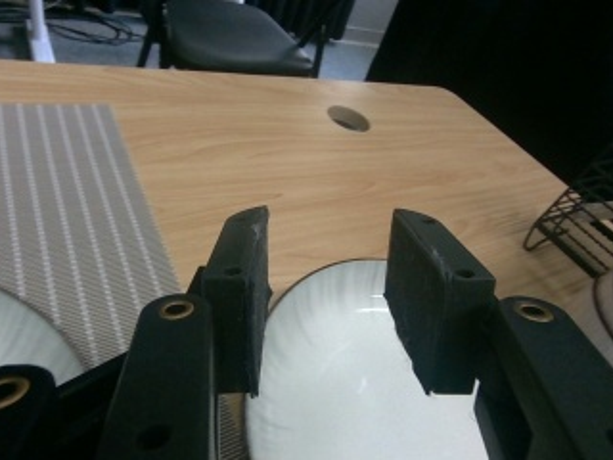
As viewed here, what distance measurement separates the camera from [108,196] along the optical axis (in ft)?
0.861

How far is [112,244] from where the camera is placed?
23.8 centimetres

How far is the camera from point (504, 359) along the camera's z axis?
0.066 meters

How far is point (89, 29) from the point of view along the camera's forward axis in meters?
1.661

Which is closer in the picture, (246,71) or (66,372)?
(66,372)

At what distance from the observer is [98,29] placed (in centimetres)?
168.8

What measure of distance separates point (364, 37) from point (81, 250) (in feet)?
8.664

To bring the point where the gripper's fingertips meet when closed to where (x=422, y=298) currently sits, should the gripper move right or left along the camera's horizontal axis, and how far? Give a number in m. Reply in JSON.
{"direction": "right", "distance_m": 0.018}

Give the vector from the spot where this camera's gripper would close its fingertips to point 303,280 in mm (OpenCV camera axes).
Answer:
(-8, 19, 95)

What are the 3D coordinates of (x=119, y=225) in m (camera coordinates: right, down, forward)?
(-0.115, -0.003, 0.249)

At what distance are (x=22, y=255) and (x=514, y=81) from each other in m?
1.476

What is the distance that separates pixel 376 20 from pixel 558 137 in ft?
5.243

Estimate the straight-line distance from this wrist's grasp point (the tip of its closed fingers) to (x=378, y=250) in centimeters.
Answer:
20.7

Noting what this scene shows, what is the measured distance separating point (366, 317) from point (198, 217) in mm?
127

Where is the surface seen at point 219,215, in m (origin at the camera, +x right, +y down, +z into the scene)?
(-0.060, -0.010, 0.284)

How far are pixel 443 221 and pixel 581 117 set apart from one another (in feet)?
3.609

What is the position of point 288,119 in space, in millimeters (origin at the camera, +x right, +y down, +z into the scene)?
(-19, -109, 410)

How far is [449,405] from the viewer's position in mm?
228

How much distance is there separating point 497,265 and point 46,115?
37.1 centimetres

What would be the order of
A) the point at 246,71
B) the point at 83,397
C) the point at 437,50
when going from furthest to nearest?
the point at 437,50 → the point at 246,71 → the point at 83,397

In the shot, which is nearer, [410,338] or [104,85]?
[410,338]

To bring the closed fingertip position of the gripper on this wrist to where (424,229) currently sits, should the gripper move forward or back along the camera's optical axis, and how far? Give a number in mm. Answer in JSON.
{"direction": "back", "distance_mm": 19}

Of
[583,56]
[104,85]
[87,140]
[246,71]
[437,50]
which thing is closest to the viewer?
[87,140]

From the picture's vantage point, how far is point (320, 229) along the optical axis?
30.9 centimetres

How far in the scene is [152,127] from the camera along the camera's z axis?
330 mm

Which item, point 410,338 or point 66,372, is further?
point 66,372

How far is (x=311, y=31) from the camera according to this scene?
109.0cm
